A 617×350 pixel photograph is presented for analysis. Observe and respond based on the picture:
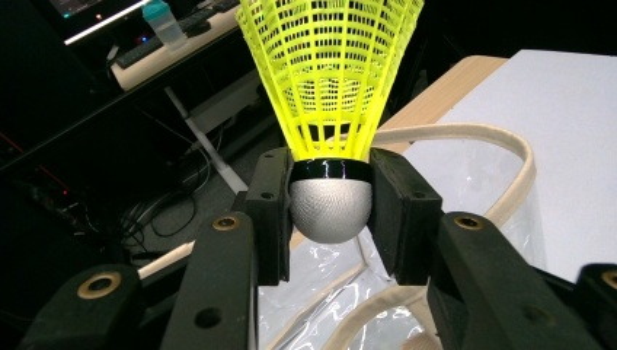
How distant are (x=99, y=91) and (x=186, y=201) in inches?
26.07

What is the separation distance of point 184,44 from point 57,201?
1048 millimetres

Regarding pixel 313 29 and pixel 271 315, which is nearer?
pixel 313 29

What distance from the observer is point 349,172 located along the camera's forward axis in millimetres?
87

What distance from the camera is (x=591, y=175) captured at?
34.7 centimetres

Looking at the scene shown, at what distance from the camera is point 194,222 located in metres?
1.542

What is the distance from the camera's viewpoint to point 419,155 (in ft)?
1.496

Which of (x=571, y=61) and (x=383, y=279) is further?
(x=571, y=61)

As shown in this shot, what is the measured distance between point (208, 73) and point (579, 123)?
1.496 m

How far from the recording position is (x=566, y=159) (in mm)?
372

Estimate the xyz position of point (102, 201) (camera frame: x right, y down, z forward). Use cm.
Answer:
(-109.1, 14.2, 166.2)

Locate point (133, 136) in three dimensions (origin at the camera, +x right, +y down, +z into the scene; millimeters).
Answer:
(-805, -178, 1441)

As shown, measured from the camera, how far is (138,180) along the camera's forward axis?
1609mm

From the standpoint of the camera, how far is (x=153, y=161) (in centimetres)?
155.0

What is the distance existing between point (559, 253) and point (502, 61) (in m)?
0.408

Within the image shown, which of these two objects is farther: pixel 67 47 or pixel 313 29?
pixel 67 47

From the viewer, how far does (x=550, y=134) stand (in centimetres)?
40.4

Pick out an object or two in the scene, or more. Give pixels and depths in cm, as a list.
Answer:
- skirt [331, 69]: 8.1 cm
- cream handle [466, 134]: 19.4 cm
